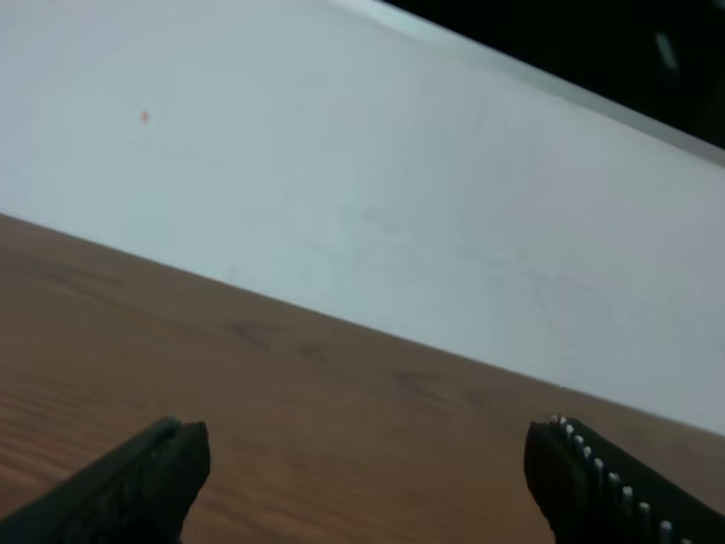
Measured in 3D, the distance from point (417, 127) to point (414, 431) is thirty-four centimetres.
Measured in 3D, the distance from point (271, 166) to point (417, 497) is thirty-nine centimetres.
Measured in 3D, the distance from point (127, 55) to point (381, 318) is forty-three centimetres.
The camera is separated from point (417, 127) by fifty-eight centimetres.
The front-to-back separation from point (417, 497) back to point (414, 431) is eight centimetres.
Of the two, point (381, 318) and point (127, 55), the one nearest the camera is point (127, 55).
